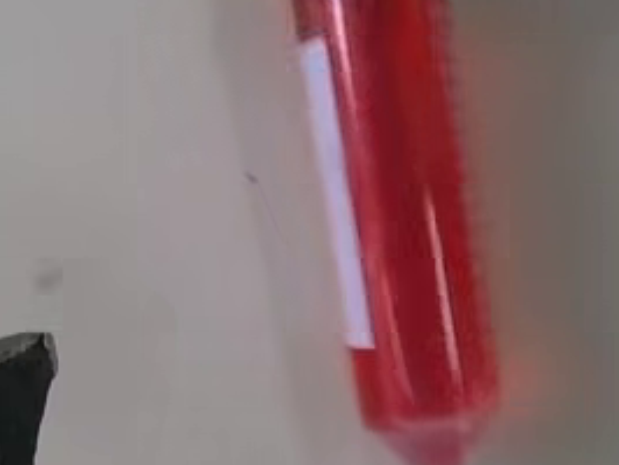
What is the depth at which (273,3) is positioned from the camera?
18.4 centimetres

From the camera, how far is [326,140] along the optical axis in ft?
0.560

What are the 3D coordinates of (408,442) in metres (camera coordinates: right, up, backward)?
(0.019, -0.041, -0.178)

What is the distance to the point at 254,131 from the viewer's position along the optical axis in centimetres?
18.2

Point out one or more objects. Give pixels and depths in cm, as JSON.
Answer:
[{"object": "red tube", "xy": [389, 180], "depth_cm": 16.6}]

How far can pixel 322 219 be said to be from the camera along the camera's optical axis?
0.184 meters

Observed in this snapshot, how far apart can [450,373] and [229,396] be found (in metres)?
0.043

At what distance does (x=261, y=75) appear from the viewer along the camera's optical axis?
18.3 cm

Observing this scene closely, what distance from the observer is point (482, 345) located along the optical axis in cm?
17.4

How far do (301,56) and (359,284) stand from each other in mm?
44

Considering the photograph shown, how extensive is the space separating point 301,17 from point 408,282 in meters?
0.053

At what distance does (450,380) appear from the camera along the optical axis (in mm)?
167

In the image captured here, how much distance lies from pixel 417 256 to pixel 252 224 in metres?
0.034

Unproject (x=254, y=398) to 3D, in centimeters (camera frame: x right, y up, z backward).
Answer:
(-1.1, -3.3, -17.8)

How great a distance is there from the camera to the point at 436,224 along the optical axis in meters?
0.167
